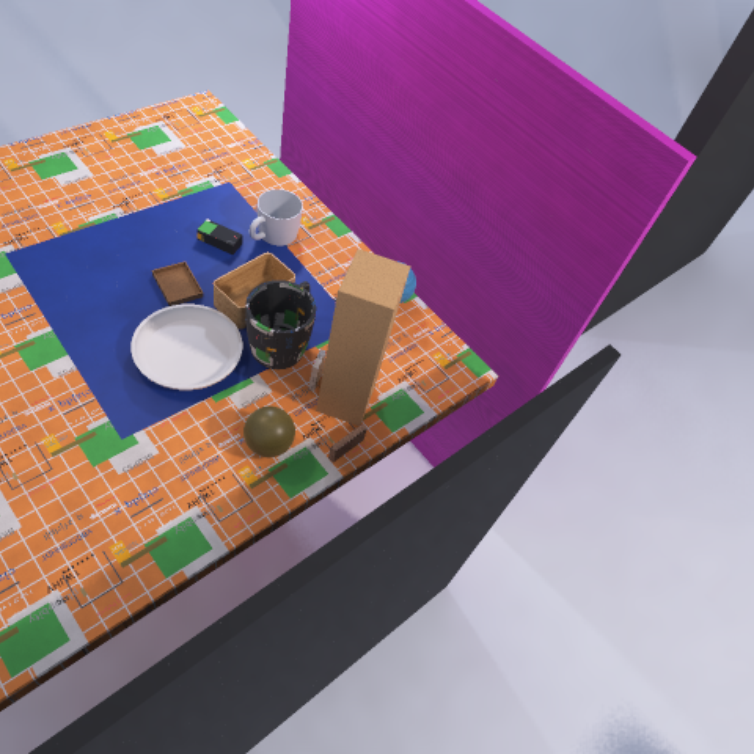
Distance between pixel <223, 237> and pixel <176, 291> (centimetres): 12.2
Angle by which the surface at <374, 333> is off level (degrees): 90
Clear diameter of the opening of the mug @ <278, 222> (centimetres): 7.0
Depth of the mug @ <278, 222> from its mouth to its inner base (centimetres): 5.6
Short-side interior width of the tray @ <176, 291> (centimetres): 4.9
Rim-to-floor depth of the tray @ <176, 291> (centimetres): 0.8
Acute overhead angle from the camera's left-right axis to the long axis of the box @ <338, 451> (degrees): 44
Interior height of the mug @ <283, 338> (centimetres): 8.9
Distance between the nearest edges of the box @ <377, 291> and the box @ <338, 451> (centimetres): 1.5
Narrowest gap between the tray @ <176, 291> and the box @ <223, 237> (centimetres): 5.9
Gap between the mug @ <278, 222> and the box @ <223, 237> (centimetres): 1.3
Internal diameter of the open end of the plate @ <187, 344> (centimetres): 14.1
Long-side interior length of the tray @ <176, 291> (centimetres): 6.7
